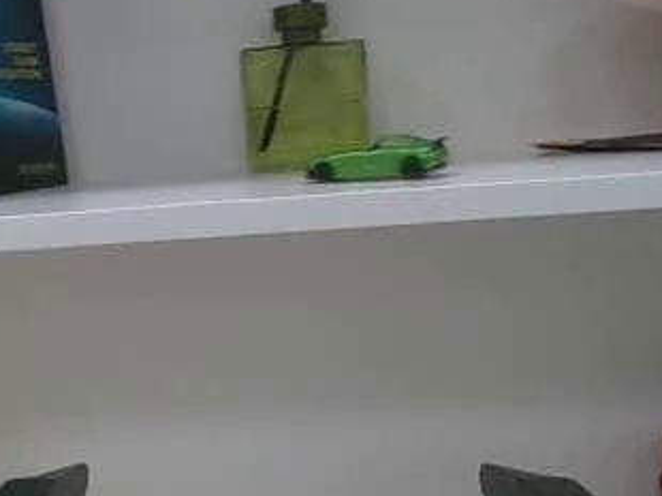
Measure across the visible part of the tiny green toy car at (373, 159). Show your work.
Physical span ≈ 7.6 cm
Edges: (309, 166), (448, 153)
Span in the image = sqrt((448 - 309)^2 + (166 - 153)^2) = 140 px
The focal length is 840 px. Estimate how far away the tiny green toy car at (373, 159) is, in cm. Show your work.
Depth = focal length * physical span / span in the image = 840 * 7.6 / 140 = 45.6 cm
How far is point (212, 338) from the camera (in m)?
0.684
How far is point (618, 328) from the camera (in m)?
0.667
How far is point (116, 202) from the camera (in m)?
0.472
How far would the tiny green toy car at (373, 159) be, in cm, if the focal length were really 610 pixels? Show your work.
Depth = focal length * physical span / span in the image = 610 * 7.6 / 140 = 33.1 cm
